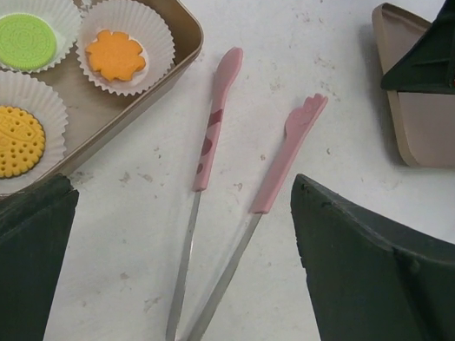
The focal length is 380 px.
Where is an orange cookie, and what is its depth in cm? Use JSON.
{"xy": [115, 59], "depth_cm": 28.6}
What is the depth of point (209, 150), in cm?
28.6
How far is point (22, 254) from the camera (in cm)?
10.5
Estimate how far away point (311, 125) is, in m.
0.318
